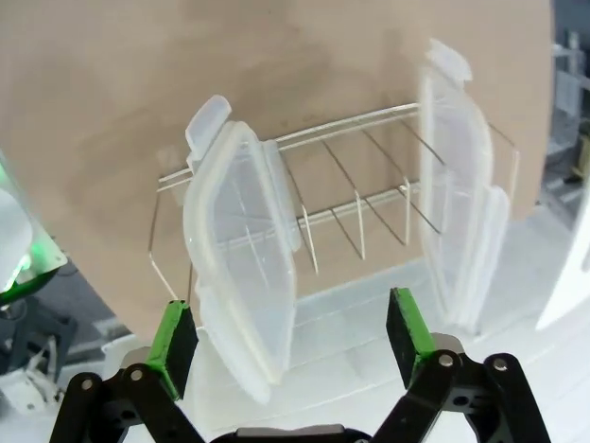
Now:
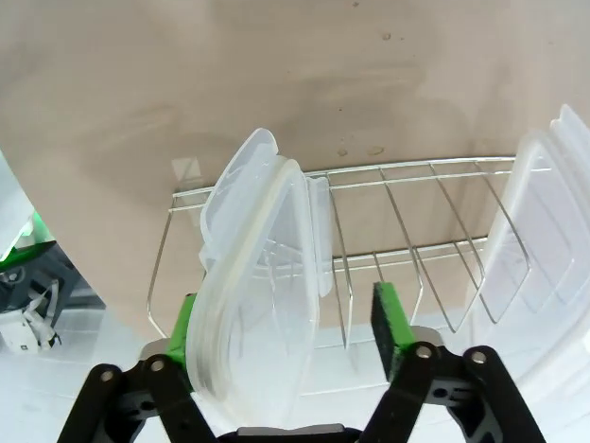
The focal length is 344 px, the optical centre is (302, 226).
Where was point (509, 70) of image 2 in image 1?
[399, 33]
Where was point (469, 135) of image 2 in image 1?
[380, 90]
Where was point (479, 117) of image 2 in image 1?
[385, 75]
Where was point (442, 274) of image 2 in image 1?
[394, 218]
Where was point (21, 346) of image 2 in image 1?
[27, 406]
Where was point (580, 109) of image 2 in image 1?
[472, 52]
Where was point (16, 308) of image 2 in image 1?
[17, 367]
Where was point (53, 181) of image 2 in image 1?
[56, 187]
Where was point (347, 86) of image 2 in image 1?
[277, 70]
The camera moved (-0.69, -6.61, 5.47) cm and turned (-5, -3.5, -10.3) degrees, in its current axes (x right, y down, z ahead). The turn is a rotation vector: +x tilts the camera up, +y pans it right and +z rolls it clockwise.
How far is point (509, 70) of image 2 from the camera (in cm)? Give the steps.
Match in image 1: (399, 33)
Lens distortion: too large to triangulate
Depth ≈ 18.2 cm
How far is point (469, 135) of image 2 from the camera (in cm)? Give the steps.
Match in image 1: (380, 90)
Lens distortion: too large to triangulate
Depth ≈ 21.5 cm
